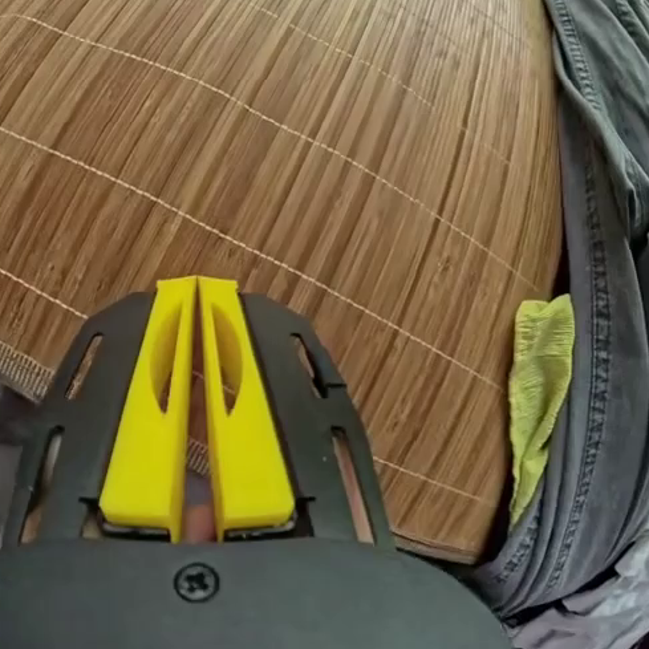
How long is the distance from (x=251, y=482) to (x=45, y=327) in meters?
0.14

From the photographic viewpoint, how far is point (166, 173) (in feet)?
0.51

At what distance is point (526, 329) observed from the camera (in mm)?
233

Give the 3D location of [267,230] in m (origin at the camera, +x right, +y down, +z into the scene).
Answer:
(-0.026, -0.045, 0.174)

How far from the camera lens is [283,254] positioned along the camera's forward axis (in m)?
0.18

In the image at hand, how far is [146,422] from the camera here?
68 mm

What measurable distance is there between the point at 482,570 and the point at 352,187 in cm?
27.3

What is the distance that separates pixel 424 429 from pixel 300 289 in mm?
108

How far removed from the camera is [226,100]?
0.17m

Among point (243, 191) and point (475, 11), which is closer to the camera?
point (243, 191)

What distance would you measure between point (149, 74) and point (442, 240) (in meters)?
0.19

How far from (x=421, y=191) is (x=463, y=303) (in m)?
0.07

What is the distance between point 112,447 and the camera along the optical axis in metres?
0.06

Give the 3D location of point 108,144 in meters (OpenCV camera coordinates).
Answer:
(-0.101, -0.089, 0.144)

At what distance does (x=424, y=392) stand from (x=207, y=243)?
14.3 cm

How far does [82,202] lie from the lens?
14.1 centimetres

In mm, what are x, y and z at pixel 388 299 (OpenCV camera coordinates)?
(34, -13, 199)

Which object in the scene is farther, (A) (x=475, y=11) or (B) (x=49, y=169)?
(A) (x=475, y=11)

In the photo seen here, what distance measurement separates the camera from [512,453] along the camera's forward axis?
239mm

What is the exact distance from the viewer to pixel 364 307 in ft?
0.64
